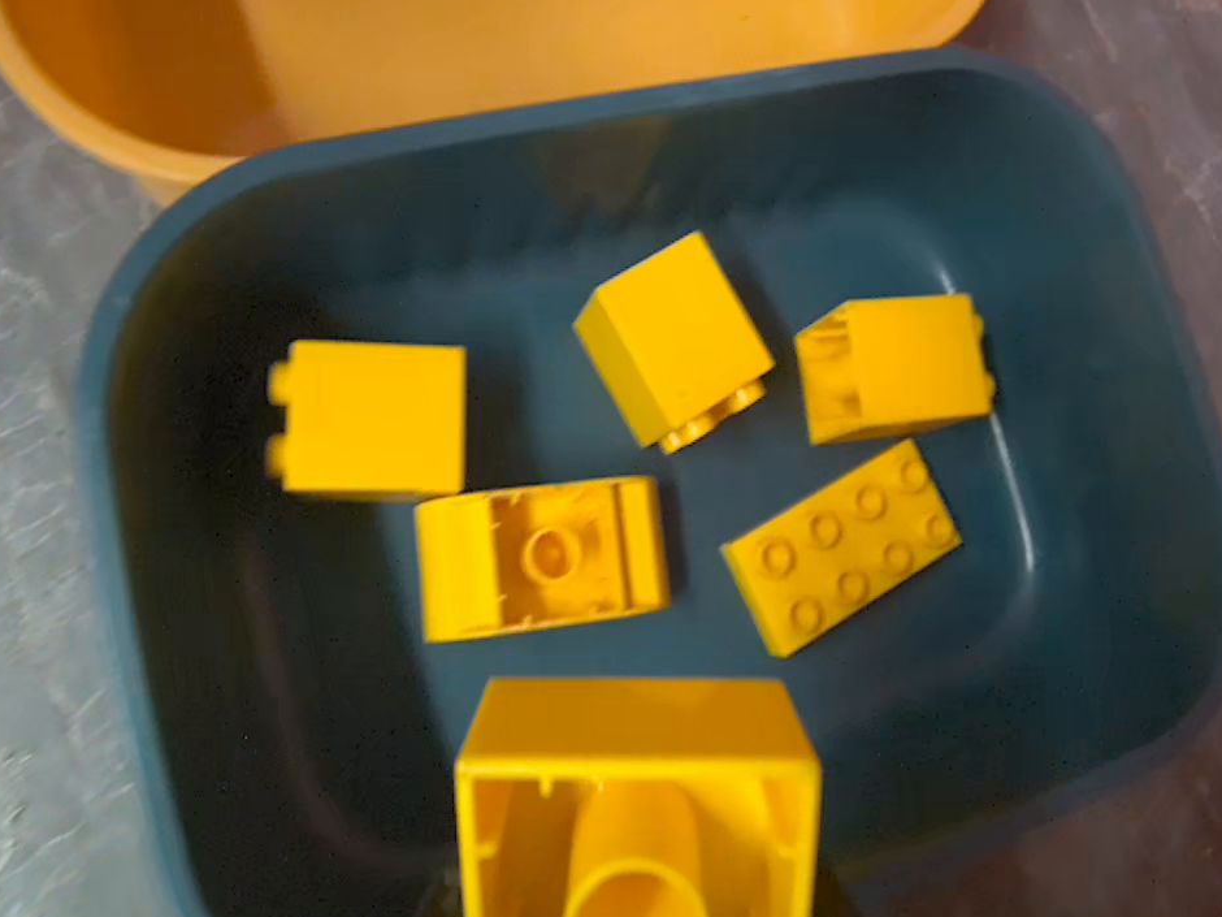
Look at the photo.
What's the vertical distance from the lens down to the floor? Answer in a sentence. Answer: The camera is 9.4 inches above the floor.
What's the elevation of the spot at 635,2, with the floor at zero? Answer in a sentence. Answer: The spot at 635,2 is 0.0 inches above the floor.
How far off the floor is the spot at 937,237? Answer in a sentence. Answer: Relative to the floor, the height of the spot at 937,237 is 0.7 inches.
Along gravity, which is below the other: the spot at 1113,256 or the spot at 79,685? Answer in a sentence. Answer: The one that's lower is the spot at 79,685.
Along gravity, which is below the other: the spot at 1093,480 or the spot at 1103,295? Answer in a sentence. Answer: Of the spot at 1093,480 and the spot at 1103,295, the spot at 1093,480 is lower.
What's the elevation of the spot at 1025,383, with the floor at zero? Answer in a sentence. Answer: The spot at 1025,383 is 0.8 inches above the floor.
